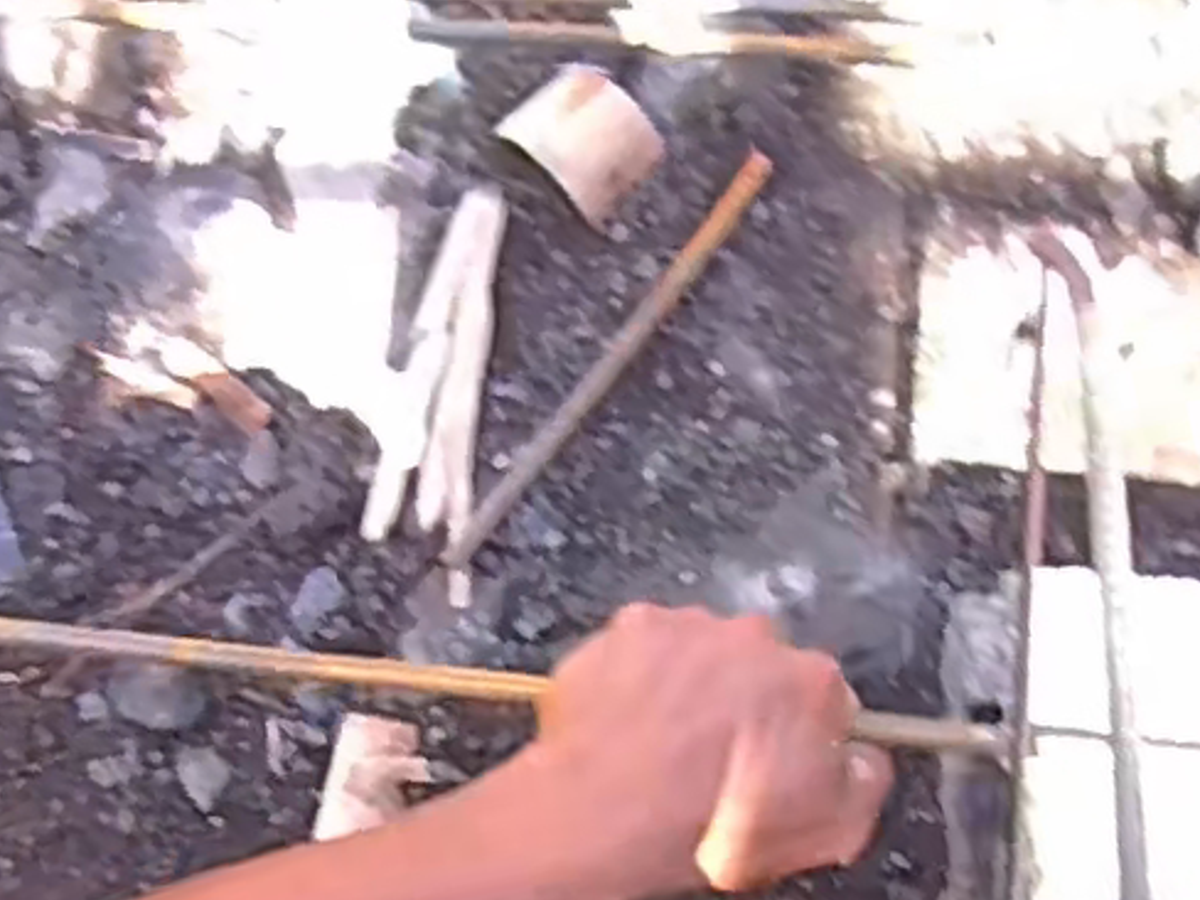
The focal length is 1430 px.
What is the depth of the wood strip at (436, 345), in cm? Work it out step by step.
Edge pixels: (482, 187), (420, 534)
Real span ≈ 16.4 cm
Span in pixels = sqrt((482 - 420)^2 + (534 - 187)^2) = 352 px
Depth = focal length * real span / span in pixels = 1430 * 16.4 / 352 = 66.6 cm
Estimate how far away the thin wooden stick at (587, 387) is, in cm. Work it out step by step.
Edge pixels: (770, 159), (450, 572)
Real span ≈ 24.5 cm
Span in pixels = sqrt((770 - 450)^2 + (572 - 159)^2) = 522 px
Depth = focal length * real span / span in pixels = 1430 * 24.5 / 522 = 67.1 cm
